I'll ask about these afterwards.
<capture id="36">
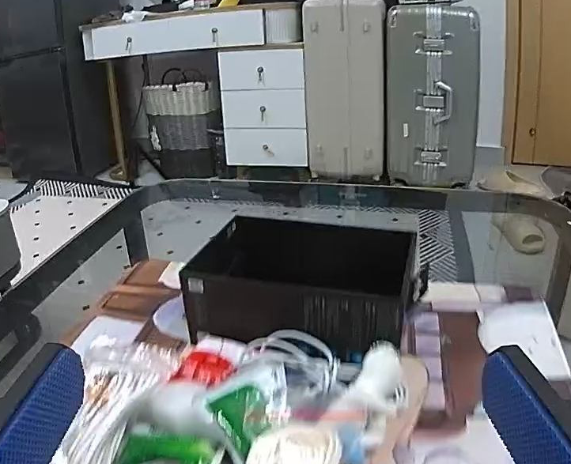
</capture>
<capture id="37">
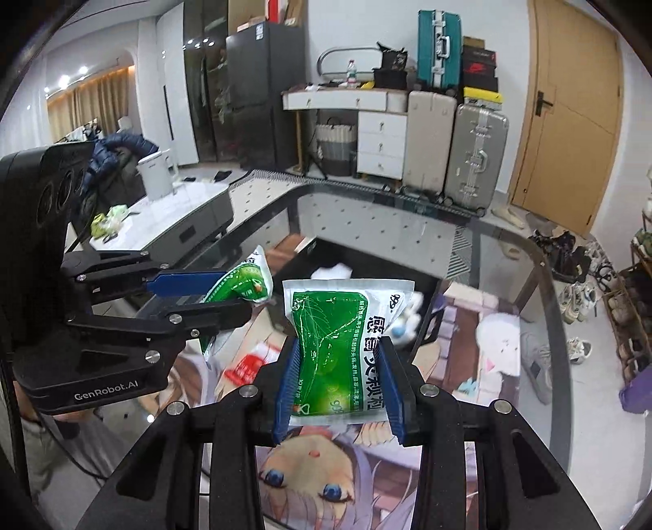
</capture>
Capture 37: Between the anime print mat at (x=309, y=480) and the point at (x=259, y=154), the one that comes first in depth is the anime print mat at (x=309, y=480).
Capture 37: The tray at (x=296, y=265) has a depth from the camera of 31 centimeters.
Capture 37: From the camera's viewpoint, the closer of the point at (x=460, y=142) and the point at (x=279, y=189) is the point at (x=460, y=142).
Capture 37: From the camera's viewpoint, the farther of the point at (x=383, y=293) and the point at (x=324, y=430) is the point at (x=324, y=430).
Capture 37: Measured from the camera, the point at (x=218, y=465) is 5 centimeters away.
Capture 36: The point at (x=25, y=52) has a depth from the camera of 195 centimeters.
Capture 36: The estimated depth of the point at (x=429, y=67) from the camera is 161 centimeters.
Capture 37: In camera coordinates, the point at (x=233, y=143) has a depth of 208 centimeters.
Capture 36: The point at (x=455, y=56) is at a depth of 156 centimeters.
